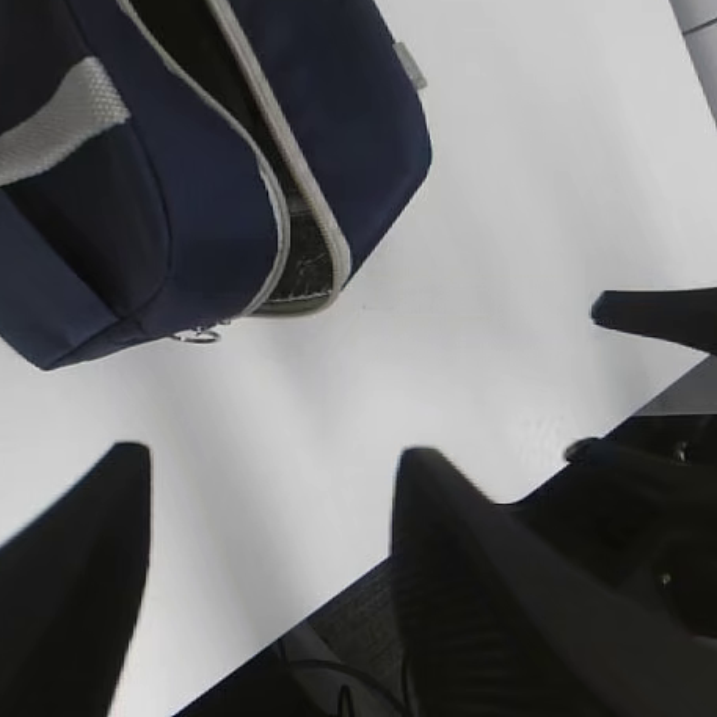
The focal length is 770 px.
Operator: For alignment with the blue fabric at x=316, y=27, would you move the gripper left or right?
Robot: right
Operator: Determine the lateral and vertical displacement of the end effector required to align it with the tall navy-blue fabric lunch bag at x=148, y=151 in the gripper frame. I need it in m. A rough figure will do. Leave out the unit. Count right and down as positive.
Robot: [-0.04, -0.04]
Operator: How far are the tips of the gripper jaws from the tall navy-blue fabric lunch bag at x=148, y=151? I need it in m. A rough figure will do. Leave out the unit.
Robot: 0.14
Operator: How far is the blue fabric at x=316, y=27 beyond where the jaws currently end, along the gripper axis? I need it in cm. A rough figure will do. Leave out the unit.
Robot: 21
